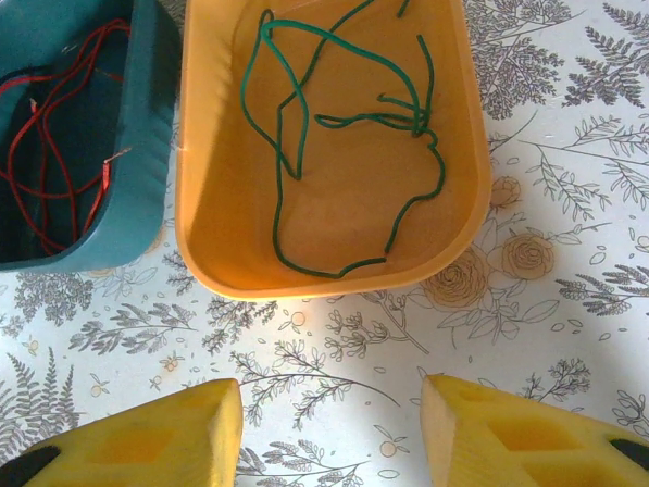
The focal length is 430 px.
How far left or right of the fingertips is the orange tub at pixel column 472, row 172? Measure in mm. I'd say 68 mm right.
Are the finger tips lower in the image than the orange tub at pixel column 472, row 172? Yes.
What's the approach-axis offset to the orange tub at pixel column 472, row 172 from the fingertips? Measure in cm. Looks like 12.1 cm.
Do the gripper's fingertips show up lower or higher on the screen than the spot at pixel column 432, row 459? The gripper's fingertips are higher in the image.
